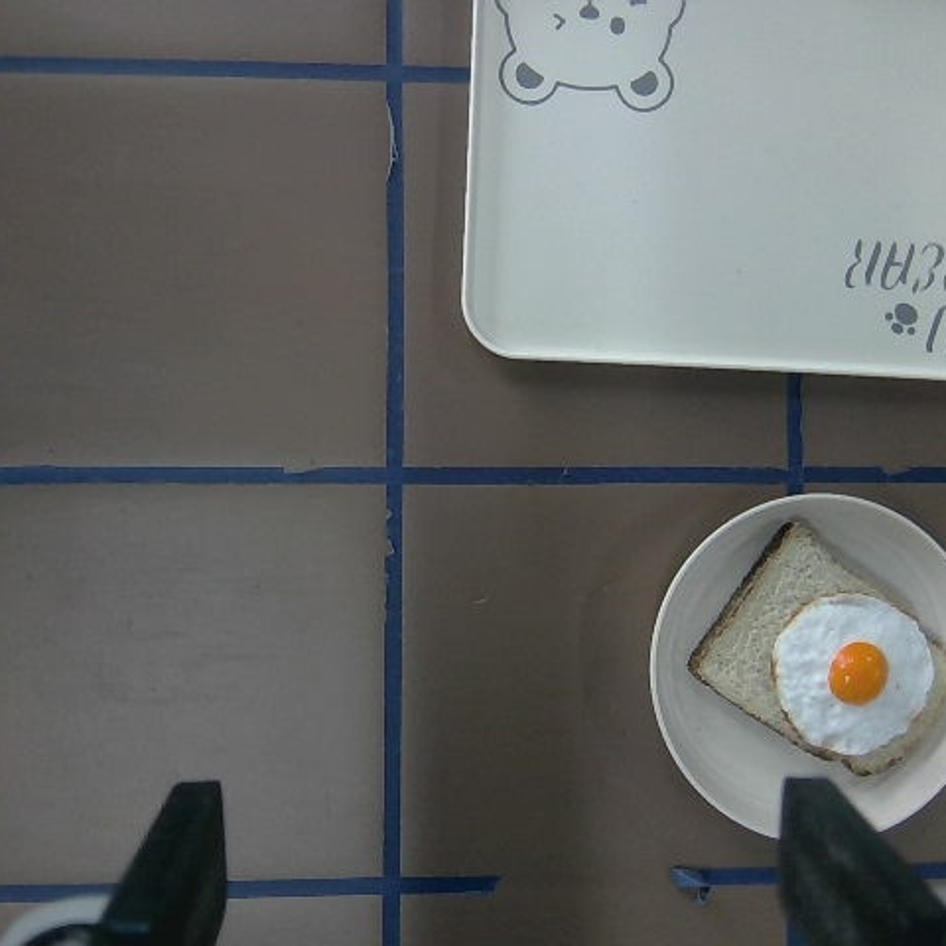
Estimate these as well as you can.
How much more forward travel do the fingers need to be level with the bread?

36.3 centimeters

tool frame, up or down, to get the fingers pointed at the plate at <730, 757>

Down

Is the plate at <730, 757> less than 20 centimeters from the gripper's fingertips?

No

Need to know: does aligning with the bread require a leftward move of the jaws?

No

